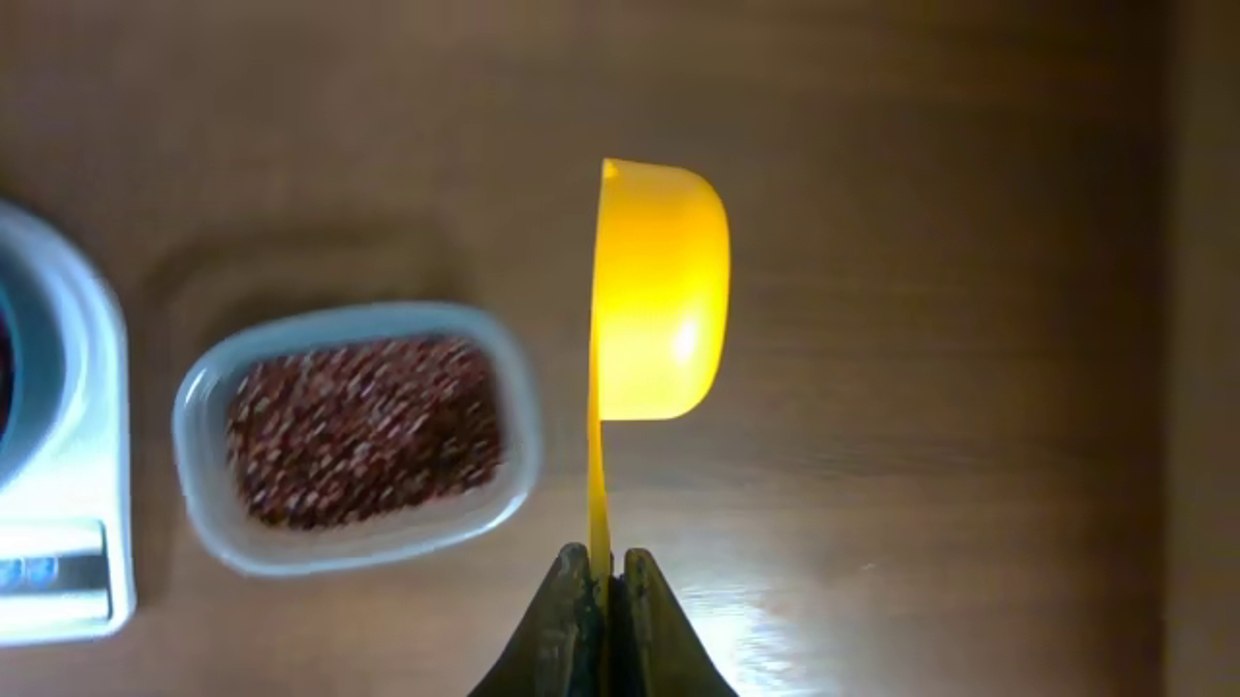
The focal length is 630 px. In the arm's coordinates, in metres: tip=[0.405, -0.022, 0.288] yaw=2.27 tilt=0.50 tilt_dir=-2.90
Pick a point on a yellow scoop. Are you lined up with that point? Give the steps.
Yellow scoop: at (661, 248)
Spot straight below the gripper: (508, 419)
Offset right in the picture ≈ 0.015 m
Offset up in the picture ≈ 0.055 m
Picture right, in the arm's axes = (cos(yaw), sin(yaw)) = (cos(2.27), sin(2.27)) = (-0.644, 0.765)
Picture up, in the arm's axes = (-sin(yaw), cos(yaw)) = (-0.765, -0.644)
Move = offset right · picture right + offset up · picture up = 0.015 · (-0.644, 0.765) + 0.055 · (-0.765, -0.644) = (-0.052, -0.024) m
Goal = tip + move = (0.405, -0.022) + (-0.052, -0.024) = (0.353, -0.046) m
Length of the move = √((-0.052)² + (-0.024)²) = 0.057 m
Lined up (within 0.02 m)? 0.057 ≥ 0.02, so no
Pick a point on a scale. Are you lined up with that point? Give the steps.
Scale: at (66, 552)
Spot straight below the gripper: (508, 419)
Offset right in the picture ≈ -0.220 m
Offset up in the picture ≈ -0.069 m
Picture right, in the arm's axes = (cos(yaw), sin(yaw)) = (cos(2.27), sin(2.27)) = (-0.644, 0.765)
Picture up, in the arm's axes = (-sin(yaw), cos(yaw)) = (-0.765, -0.644)
Move = offset right · picture right + offset up · picture up = -0.220 · (-0.644, 0.765) + (-0.069) · (-0.765, -0.644) = (0.194, -0.124) m
Goal = tip + move = (0.405, -0.022) + (0.194, -0.124) = (0.599, -0.146) m
Length of the move = √(0.194² + (-0.124)²) = 0.230 m
Lined up (within 0.02 m)? 0.230 ≥ 0.02, so no
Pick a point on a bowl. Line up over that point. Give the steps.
Bowl: at (264, 550)
Spot straight below the gripper: (508, 419)
Offset right in the picture ≈ -0.114 m
Offset up in the picture ≈ -0.060 m
Picture right, in the arm's axes = (cos(yaw), sin(yaw)) = (cos(2.27), sin(2.27)) = (-0.644, 0.765)
Picture up, in the arm's axes = (-sin(yaw), cos(yaw)) = (-0.765, -0.644)
Move = offset right · picture right + offset up · picture up = -0.114 · (-0.644, 0.765) + (-0.060) · (-0.765, -0.644) = (0.119, -0.049) m
Goal = tip + move = (0.405, -0.022) + (0.119, -0.049) = (0.524, -0.071) m
Length of the move = √(0.119² + (-0.049)²) = 0.129 m
Lined up before moving (within 0.02 m)? 0.129 ≥ 0.02, so no
